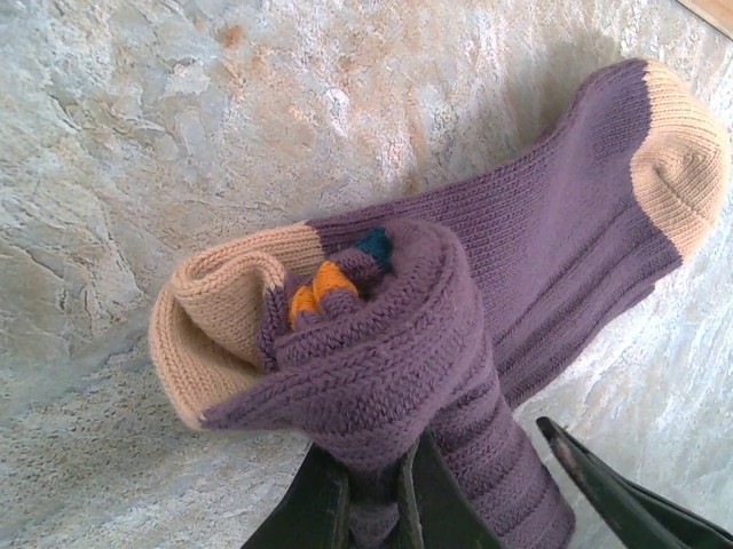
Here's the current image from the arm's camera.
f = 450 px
### what depth is the surface at (251, 270) at
Measure in centimetres. Answer in JSON.
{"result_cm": 9.3}

### Check which of the surface at (557, 63) and the surface at (360, 421) is farther from the camera. Answer in JSON.
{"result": "surface at (557, 63)"}

### So how much further back is the surface at (582, 78) than the surface at (222, 84), then? Measure in centimetres. Answer in JSON.
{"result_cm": 5.4}

### Of the surface at (463, 231) and the surface at (572, 247), which sits deeper in the scene? Answer in JSON.
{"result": "surface at (572, 247)"}

